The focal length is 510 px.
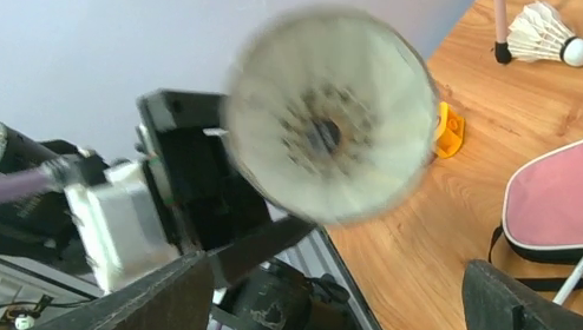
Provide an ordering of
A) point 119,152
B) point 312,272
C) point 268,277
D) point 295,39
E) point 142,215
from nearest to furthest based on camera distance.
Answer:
point 295,39, point 142,215, point 268,277, point 312,272, point 119,152

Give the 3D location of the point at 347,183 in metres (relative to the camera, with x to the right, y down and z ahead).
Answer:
(0.019, 0.006, 0.166)

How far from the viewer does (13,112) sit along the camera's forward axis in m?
0.710

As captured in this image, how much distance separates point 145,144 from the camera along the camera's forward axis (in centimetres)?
29.1

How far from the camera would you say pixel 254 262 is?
0.295m

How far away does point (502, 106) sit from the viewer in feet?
1.839

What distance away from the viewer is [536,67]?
0.547 m

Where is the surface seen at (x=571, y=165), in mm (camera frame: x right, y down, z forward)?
(245, 0, 415)

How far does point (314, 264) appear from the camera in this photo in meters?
0.704

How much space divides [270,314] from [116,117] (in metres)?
0.391

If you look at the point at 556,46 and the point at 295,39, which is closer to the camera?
the point at 295,39

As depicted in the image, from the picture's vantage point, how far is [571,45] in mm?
483

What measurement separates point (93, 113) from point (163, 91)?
48.7cm

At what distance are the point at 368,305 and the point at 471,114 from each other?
0.260 meters

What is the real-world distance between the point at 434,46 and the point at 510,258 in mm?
432

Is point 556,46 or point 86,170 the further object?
point 556,46

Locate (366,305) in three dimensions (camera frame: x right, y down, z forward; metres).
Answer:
(0.087, 0.163, 0.568)

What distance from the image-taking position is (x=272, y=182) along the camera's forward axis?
0.512ft

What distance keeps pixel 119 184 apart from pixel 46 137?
1.799 feet

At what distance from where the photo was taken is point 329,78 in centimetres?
17.1

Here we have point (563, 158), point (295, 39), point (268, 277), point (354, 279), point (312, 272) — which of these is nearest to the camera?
point (295, 39)

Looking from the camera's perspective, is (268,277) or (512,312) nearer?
(512,312)
